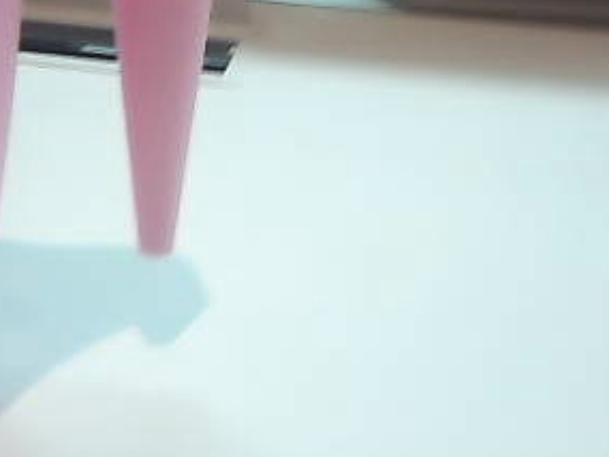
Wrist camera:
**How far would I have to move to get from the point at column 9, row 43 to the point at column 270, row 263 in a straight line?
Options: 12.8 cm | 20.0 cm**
20.0 cm

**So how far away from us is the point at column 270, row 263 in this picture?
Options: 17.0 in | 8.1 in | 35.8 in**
17.0 in

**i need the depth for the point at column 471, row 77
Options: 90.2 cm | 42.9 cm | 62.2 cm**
62.2 cm

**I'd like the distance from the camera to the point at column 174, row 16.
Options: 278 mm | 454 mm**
278 mm

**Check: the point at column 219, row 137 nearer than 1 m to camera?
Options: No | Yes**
Yes

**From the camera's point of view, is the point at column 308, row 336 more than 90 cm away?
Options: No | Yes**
No

